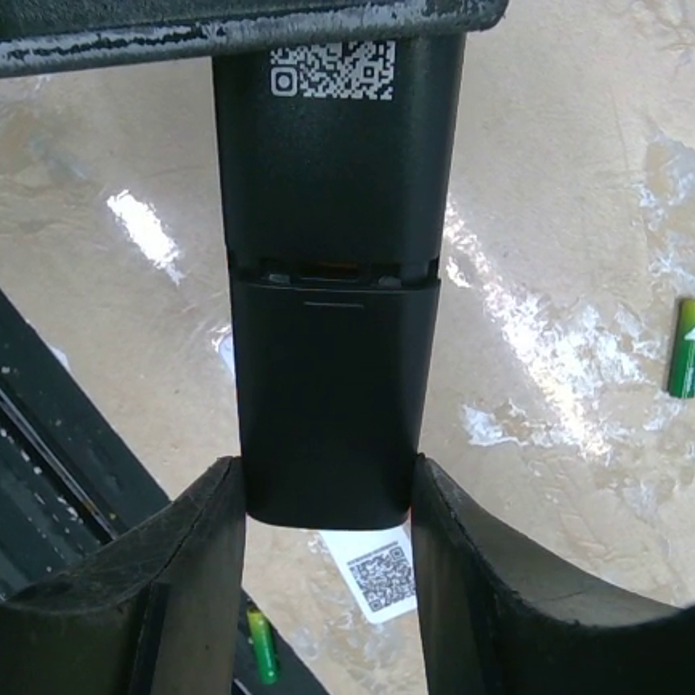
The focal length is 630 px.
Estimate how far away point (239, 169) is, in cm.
10.7
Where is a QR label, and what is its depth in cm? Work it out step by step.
Location: (334, 71)
Edges: (272, 71), (394, 71)
Apparent size = 394 − 272 = 122 px
Physical size ≈ 1.9 cm
Distance from the camera = focal length × physical size / apparent size = 630 × 1.9 / 122 = 9.8 cm
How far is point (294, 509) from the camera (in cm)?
14.3
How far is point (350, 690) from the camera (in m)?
0.322
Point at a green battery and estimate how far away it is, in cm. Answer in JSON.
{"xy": [692, 325], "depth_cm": 26.8}
